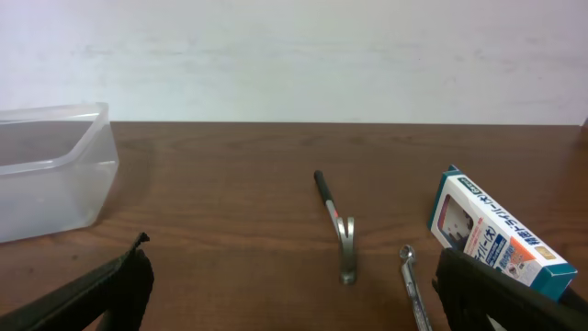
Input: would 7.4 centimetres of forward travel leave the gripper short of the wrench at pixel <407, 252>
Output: yes
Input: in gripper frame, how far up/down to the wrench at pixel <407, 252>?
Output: down 14.5 centimetres
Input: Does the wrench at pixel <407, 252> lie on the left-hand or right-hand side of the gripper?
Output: right
